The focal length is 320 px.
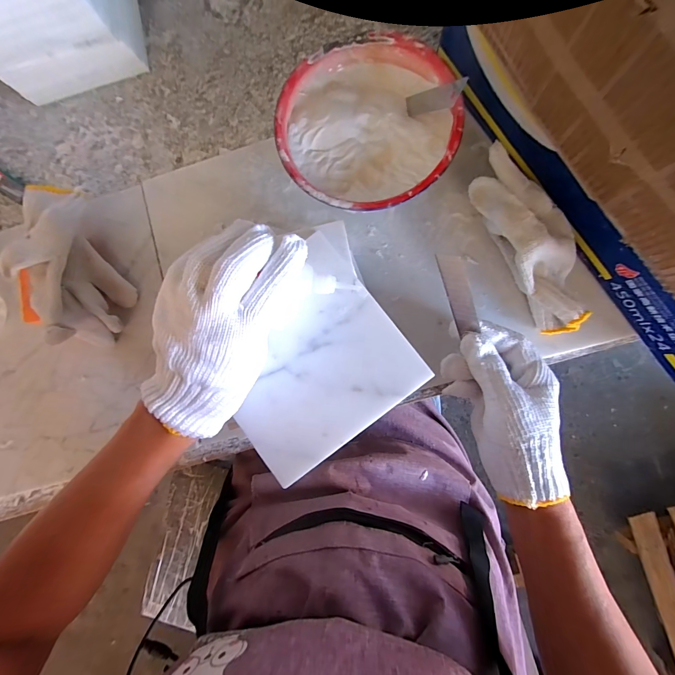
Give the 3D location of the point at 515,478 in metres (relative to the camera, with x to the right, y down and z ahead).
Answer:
(0.134, 0.106, 0.242)

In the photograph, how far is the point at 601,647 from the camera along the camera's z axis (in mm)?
221

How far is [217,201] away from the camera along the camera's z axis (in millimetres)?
349

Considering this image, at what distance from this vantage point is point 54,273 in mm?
298

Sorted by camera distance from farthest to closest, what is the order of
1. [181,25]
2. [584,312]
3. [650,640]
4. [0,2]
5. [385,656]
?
1. [650,640]
2. [181,25]
3. [0,2]
4. [584,312]
5. [385,656]

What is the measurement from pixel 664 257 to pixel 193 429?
0.354m

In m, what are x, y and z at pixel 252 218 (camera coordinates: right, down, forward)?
(-0.091, -0.128, 0.341)

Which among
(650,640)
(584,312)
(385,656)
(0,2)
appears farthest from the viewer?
(650,640)

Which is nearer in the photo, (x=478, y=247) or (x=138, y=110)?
(x=478, y=247)

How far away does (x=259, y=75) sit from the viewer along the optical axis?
36.7cm

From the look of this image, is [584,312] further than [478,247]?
No

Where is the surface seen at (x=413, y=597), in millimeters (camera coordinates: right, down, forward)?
(62, 210, 261)

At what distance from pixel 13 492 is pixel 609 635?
573 millimetres

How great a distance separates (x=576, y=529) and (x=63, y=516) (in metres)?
0.367

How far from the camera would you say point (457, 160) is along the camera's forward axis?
32.8 centimetres

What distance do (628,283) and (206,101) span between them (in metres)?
0.474

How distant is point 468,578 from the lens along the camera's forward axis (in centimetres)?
30.2

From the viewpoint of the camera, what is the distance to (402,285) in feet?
1.064

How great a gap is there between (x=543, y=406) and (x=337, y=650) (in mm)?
212

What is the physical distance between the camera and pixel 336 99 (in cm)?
30.6

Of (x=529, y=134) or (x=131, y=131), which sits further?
(x=131, y=131)

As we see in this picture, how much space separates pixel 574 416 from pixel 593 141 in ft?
3.587

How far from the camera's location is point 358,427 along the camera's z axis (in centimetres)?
25.8
